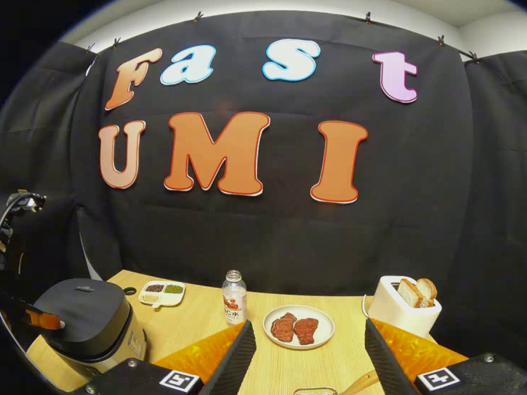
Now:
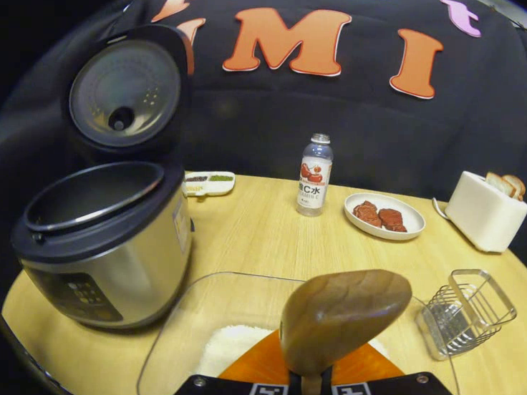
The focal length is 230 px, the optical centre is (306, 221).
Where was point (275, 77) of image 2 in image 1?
[207, 197]
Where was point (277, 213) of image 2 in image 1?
[211, 326]
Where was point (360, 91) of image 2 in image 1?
[283, 206]
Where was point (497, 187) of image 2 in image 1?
[404, 297]
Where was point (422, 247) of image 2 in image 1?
[326, 353]
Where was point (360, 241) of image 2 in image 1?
[271, 352]
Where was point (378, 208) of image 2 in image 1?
[296, 319]
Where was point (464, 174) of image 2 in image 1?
[380, 281]
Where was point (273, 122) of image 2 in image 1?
[211, 239]
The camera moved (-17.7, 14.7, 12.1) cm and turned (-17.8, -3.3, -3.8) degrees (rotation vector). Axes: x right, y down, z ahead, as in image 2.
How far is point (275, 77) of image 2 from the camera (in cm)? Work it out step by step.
Same point in image 1: (207, 197)
Lens distortion: too large to triangulate
Depth ≈ 52.5 cm
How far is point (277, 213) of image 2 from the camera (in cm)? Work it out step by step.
Same point in image 1: (211, 326)
Lens distortion: too large to triangulate
Depth ≈ 48.1 cm
